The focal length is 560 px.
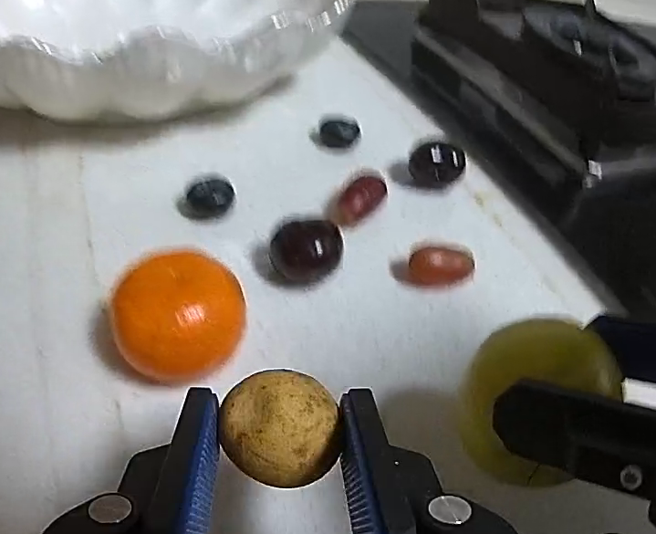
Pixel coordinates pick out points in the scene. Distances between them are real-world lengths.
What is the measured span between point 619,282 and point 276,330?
0.163 m

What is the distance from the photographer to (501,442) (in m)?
0.129

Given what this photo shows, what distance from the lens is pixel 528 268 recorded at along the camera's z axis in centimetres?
24.9

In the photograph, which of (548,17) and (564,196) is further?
(548,17)

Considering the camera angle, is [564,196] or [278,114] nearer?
[564,196]

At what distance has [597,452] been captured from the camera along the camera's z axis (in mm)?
96

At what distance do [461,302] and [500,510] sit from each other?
0.295 feet

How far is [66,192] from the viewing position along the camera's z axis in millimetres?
245

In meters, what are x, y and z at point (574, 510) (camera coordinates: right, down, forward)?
(0.085, 0.082, 0.166)

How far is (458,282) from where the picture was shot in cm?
23.2

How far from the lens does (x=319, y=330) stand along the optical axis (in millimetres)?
208

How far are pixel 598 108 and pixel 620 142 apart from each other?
2.8cm

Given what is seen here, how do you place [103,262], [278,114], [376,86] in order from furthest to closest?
[376,86], [278,114], [103,262]

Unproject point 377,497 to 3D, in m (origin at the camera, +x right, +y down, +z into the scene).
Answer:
(0.008, 0.037, 0.085)

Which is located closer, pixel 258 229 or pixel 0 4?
pixel 258 229

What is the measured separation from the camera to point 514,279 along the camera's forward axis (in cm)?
24.2

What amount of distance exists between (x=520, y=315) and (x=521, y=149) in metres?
0.135

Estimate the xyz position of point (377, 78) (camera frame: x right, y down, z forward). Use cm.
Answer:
(3.5, -12.7, 36.6)

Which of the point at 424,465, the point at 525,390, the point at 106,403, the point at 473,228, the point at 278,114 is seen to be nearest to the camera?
the point at 424,465

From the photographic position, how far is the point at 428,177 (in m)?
0.272

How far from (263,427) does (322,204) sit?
16.5 centimetres

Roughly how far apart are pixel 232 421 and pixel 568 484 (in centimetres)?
12.8

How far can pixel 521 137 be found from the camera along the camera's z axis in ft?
1.088
